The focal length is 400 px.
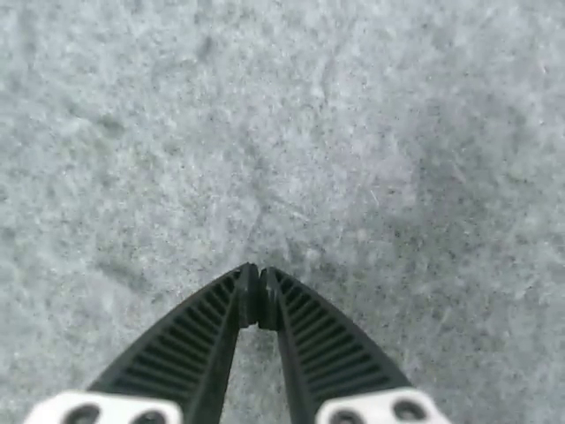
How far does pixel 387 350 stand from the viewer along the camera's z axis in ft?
0.462

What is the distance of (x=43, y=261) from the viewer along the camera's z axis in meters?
0.131

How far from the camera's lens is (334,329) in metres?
0.096

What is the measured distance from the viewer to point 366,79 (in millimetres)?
148

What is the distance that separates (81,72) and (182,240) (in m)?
0.067

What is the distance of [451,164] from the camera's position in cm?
14.9

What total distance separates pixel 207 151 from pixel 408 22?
91mm

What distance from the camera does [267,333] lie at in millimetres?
137

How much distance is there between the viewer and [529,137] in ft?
0.503

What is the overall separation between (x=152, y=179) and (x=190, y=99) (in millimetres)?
31

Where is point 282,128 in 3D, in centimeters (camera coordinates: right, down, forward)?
(-0.3, -3.0, 14.3)

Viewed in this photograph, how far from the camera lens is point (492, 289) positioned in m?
0.147

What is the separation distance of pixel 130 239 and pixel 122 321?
27 millimetres

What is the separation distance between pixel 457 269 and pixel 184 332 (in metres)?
0.100

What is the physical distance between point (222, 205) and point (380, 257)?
59mm

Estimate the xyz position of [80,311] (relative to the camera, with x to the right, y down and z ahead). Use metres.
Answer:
(-0.069, 0.032, 0.131)

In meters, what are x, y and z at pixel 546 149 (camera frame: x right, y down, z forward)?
(0.098, -0.024, 0.154)

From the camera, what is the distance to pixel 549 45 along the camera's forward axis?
158 mm
